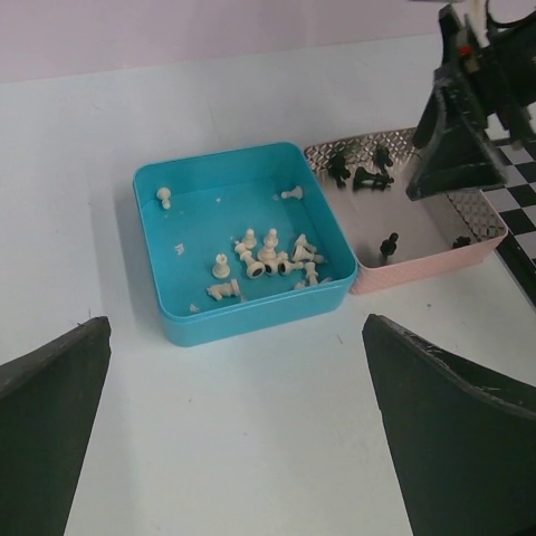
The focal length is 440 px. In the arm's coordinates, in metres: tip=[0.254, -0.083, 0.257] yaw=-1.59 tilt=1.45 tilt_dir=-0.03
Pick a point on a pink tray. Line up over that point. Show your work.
Pink tray: at (429, 223)
Going straight down, the gripper lands at: (228, 454)
Gap right in the picture: about 0.227 m
Gap up in the picture: about 0.245 m
Picture right, in the arm's axes = (cos(yaw), sin(yaw)) = (cos(-1.59), sin(-1.59)) = (-0.019, -1.000)
Picture up, in the arm's axes = (-sin(yaw), cos(yaw)) = (1.000, -0.019)
Move = gap right * picture right + gap up * picture up = 0.227 * (-0.019, -1.000) + 0.245 * (1.000, -0.019) = (0.241, -0.232) m
Goal = tip + move = (0.254, -0.083) + (0.241, -0.232) = (0.495, -0.315) m
Length of the move = sqrt(0.241^2 + (-0.232)^2) = 0.335 m
Lined up to begin with (within 0.02 m)? 0.335 >= 0.02, so no
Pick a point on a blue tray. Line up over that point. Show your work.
Blue tray: at (225, 192)
Going straight down, the gripper lands at: (228, 454)
Gap right in the picture: about -0.006 m
Gap up in the picture: about 0.283 m
Picture right, in the arm's axes = (cos(yaw), sin(yaw)) = (cos(-1.59), sin(-1.59)) = (-0.019, -1.000)
Picture up, in the arm's axes = (-sin(yaw), cos(yaw)) = (1.000, -0.019)
Move = gap right * picture right + gap up * picture up = -0.006 * (-0.019, -1.000) + 0.283 * (1.000, -0.019) = (0.283, 0.001) m
Goal = tip + move = (0.254, -0.083) + (0.283, 0.001) = (0.537, -0.082) m
Length of the move = sqrt(0.283^2 + 0.001^2) = 0.283 m
Lined up to begin with (within 0.02 m)? 0.283 >= 0.02, so no
